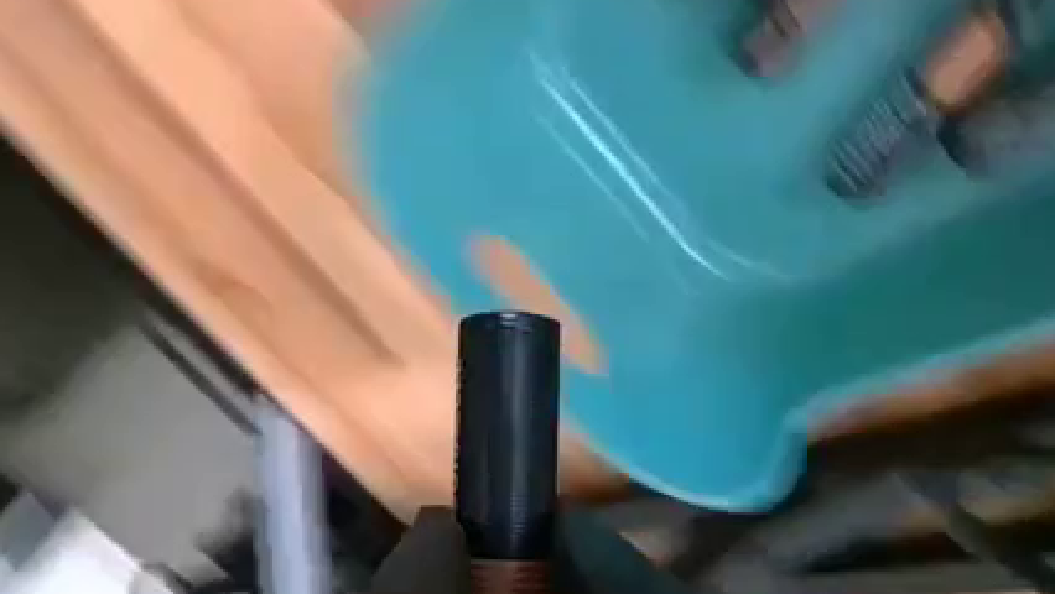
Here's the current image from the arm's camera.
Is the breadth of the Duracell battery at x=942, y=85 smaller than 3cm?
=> Yes.
